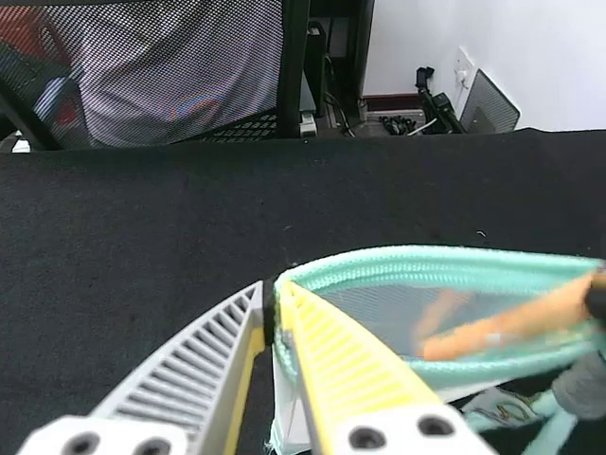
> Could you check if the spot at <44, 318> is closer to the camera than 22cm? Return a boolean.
false
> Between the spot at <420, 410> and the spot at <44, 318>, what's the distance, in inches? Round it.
14
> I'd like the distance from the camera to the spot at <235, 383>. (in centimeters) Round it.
10
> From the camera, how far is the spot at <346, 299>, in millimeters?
156
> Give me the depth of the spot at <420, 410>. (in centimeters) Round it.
8
